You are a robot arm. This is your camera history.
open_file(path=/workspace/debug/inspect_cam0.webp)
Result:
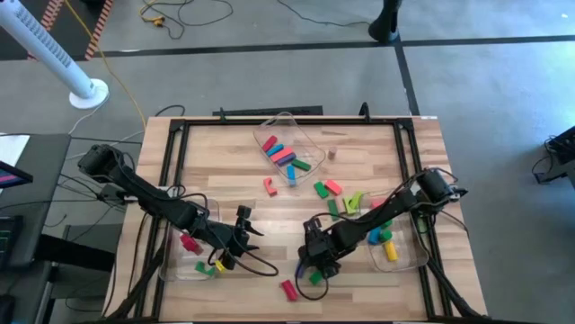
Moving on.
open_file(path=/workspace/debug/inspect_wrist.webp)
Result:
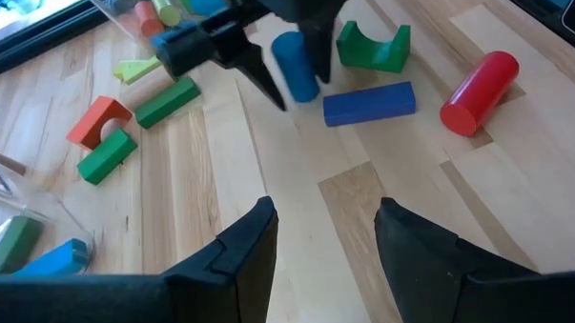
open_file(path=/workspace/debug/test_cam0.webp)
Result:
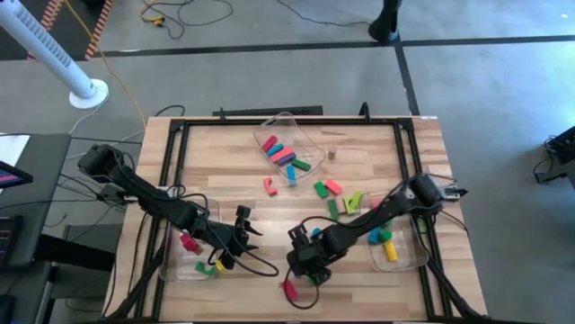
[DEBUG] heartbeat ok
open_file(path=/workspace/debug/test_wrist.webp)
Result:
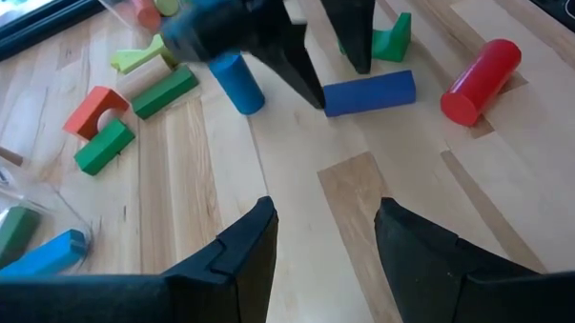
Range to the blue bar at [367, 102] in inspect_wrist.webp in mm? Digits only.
256
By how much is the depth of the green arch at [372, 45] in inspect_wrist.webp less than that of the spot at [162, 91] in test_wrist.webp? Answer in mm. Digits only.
50
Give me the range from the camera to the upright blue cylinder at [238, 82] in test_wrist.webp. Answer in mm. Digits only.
268
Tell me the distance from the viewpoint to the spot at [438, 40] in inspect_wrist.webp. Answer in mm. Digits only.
282
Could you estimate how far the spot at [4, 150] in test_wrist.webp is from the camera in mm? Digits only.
371
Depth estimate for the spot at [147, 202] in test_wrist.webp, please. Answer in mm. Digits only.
290
